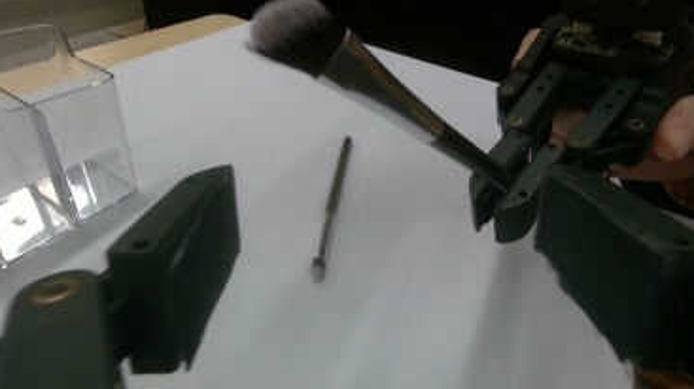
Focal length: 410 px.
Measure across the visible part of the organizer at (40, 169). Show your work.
True size ~ 12.6 cm
Edges: (41, 27), (41, 244)
Size in pixels = 244 - 27 = 217 px
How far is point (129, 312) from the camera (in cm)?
6.3
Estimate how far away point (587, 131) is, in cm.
16.5
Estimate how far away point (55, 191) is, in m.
0.23
